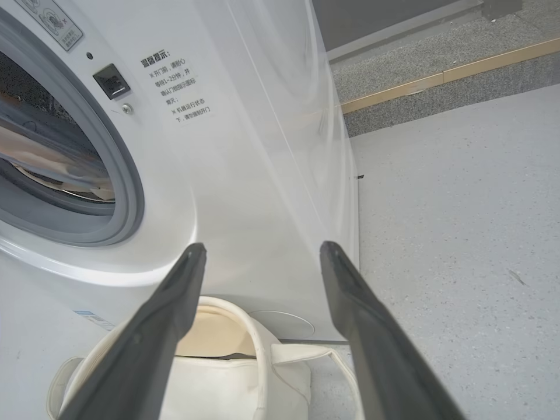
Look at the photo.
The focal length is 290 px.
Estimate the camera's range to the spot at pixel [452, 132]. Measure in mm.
764 mm
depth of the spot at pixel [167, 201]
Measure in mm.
313 mm
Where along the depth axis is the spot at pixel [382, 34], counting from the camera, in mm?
981 mm
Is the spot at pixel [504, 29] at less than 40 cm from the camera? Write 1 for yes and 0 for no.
0
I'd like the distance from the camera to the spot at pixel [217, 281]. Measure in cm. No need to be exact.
39 cm
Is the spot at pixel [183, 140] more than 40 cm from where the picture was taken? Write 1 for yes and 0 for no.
0
